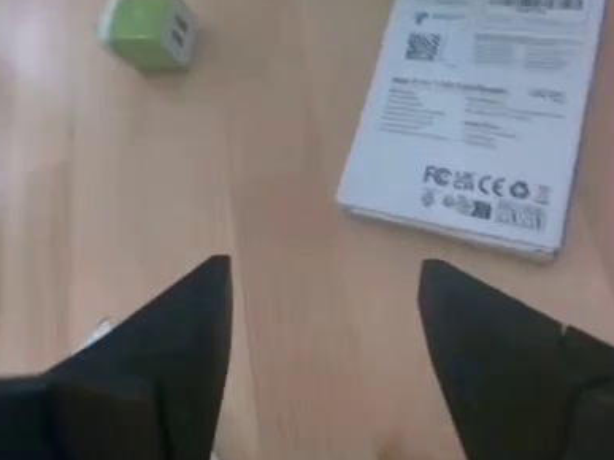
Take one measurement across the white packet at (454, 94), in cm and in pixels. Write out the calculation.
True span ≈ 8.1 cm
Edges: (373, 80), (584, 118)
Span in pixels = √((584 - 373)² + (118 - 80)²) = 214 px
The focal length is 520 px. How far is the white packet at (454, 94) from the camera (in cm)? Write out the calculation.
Depth = focal length × true span / span in pixels = 520 × 8.1 / 214 = 19.7 cm
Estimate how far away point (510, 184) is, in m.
0.184
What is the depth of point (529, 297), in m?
0.185
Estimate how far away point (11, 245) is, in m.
0.280
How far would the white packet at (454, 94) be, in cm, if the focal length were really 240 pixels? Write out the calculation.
Depth = focal length × true span / span in pixels = 240 × 8.1 / 214 = 9.1 cm
